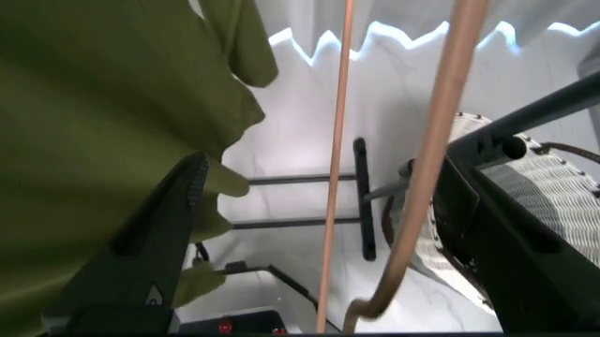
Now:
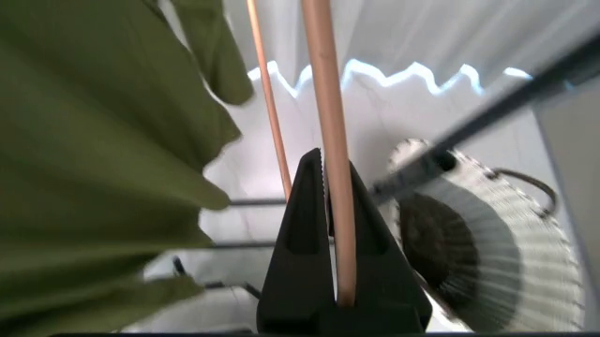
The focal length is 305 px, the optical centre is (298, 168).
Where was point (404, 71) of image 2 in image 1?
[432, 32]
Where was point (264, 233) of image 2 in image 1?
[285, 211]
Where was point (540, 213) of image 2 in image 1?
[594, 190]
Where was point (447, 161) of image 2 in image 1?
[516, 149]
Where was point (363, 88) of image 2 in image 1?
[385, 52]
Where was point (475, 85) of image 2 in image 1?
[511, 44]
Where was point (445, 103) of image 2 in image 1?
[477, 65]
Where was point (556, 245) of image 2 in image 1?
out of view
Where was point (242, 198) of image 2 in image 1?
[260, 177]
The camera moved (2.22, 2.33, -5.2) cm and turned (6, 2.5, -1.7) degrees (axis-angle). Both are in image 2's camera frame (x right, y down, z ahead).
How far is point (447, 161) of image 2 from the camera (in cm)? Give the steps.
In image 1: (516, 149)
Lens distortion: small
Without the rotation = (516, 149) rotated by (-6, -2.5, 1.7) degrees = (496, 187)
Parallax in x = 496 - 447 = 49 px
Pixels from centre = 496 - 298 = 198 px
Depth = (focal length * move right - pixels from centre * move ahead) / parallax = (305 * 2.22 - 198 * (-5.2)) / 49 = (677.1 - (-1029.6)) / 49 = 1706.7 / 49 = 34.8 cm
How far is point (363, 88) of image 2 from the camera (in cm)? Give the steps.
In image 1: (385, 52)
Lens distortion: small
Without the rotation = (385, 52) rotated by (-6, -2.5, 1.7) degrees = (371, 91)
Parallax in x = 371 - 363 = 8 px, too small to triangulate
Depth by eye: about 119.1 cm
